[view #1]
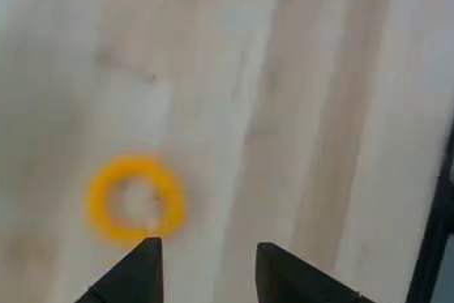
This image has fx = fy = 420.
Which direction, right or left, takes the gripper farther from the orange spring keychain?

Right

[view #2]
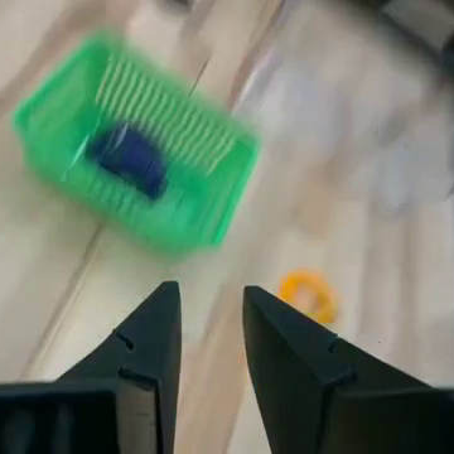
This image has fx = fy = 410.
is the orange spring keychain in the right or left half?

Right

